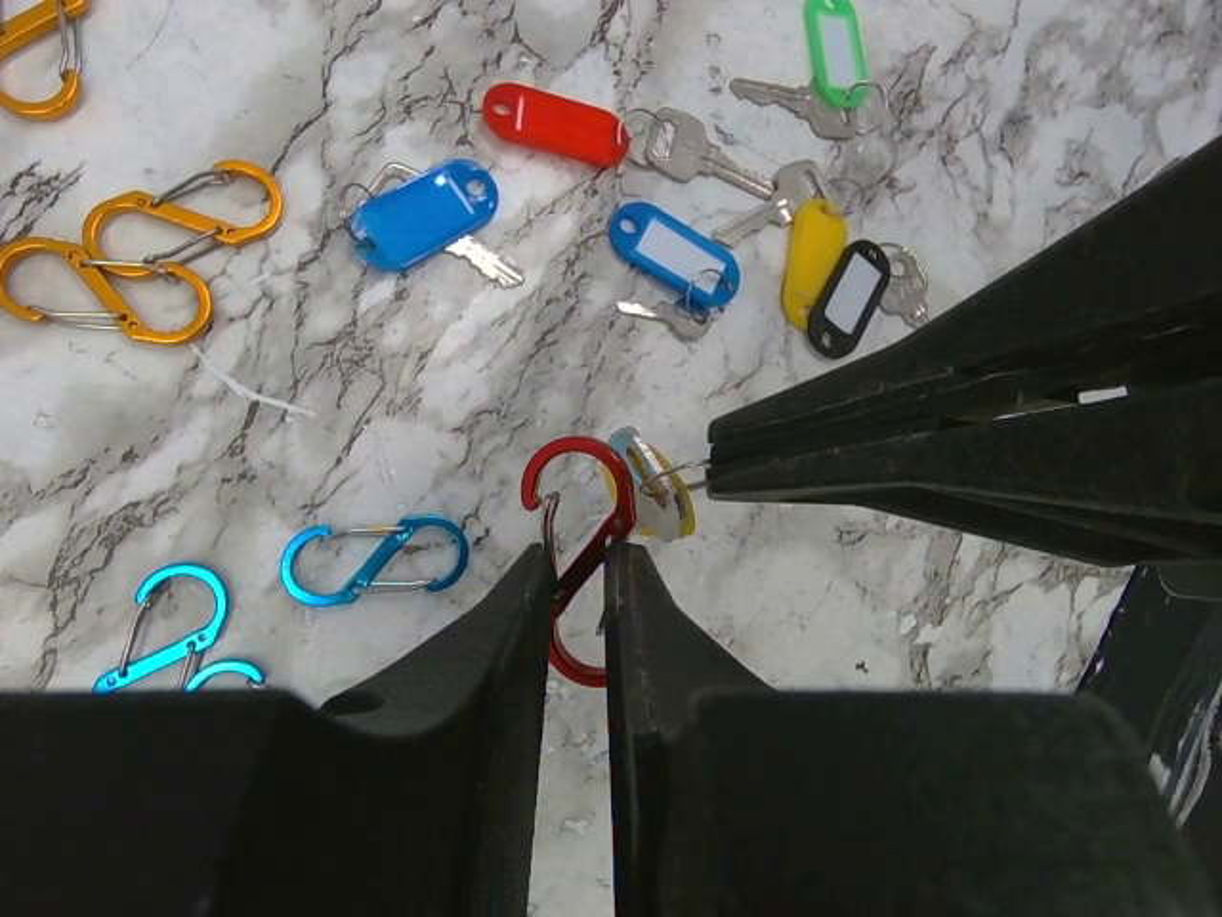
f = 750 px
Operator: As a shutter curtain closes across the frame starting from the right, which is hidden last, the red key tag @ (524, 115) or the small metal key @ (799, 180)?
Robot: The red key tag
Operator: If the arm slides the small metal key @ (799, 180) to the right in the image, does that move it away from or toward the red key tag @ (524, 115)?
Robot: Away from
